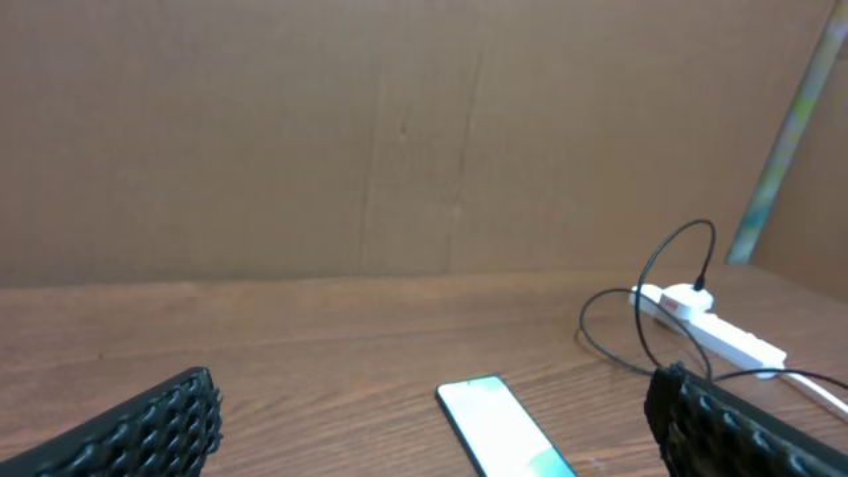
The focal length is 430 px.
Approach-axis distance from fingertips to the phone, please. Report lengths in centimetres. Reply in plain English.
Moving straight along its axis, the tool tip reaches the level of the phone after 18.1 centimeters.
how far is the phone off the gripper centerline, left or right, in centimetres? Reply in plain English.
The sideways correction needed to align the end effector with the phone is 7.4 centimeters right.
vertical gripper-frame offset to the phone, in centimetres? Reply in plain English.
To bring the jaws onto the phone vertically in the wrist view, the gripper should travel 25.4 centimeters down.
